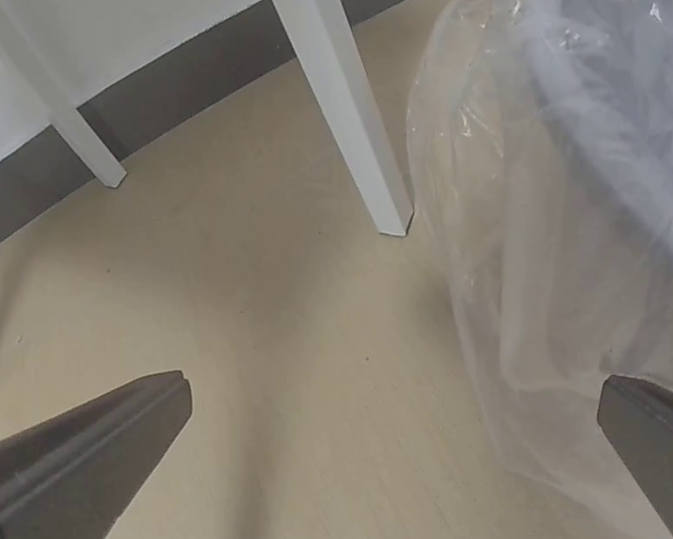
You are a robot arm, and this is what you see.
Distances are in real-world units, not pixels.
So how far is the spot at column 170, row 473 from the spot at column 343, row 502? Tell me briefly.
13.8 cm or so.
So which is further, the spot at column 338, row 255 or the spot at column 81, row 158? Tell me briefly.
I'd go with the spot at column 81, row 158.
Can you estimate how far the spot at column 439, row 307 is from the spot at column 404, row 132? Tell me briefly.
I'd say 19.0 cm.
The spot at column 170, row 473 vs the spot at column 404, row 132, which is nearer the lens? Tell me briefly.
That's the spot at column 170, row 473.
